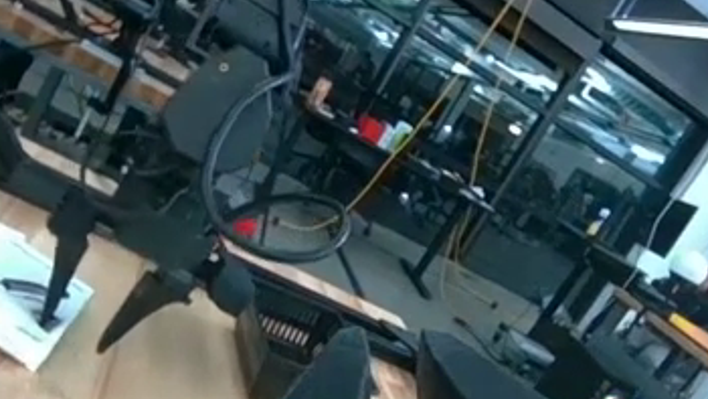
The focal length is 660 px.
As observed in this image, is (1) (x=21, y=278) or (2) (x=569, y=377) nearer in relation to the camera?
(1) (x=21, y=278)

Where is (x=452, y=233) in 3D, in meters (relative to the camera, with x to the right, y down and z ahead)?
(0.689, 0.248, 4.671)

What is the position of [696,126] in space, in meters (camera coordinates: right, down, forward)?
(2.484, -0.521, 4.861)

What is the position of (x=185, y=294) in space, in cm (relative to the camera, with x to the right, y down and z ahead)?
(-12.0, 6.8, 46.4)

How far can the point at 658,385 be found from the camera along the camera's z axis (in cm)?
335.1

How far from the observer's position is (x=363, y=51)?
4391mm

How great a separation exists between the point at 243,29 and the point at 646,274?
366.3cm

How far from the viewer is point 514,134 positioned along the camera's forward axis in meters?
4.677

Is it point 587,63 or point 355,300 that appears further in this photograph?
point 587,63

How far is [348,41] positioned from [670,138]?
244.2 cm

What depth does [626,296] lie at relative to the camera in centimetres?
366.4

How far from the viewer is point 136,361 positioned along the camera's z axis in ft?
1.654

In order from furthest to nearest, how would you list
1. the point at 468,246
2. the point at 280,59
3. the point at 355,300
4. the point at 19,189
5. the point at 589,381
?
the point at 468,246 > the point at 589,381 > the point at 355,300 > the point at 19,189 > the point at 280,59

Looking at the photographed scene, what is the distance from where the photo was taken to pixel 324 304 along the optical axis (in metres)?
0.803

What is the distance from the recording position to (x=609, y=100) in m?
4.738

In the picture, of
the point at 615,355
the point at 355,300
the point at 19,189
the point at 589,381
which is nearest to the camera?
the point at 19,189

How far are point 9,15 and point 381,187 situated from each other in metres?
3.086

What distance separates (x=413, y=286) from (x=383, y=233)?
1.638 ft

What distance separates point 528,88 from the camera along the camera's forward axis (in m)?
4.630

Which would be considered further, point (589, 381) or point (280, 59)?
point (589, 381)

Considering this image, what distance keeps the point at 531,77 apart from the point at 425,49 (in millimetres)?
768

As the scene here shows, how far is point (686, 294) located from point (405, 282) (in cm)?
161.2

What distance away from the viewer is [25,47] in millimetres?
1616
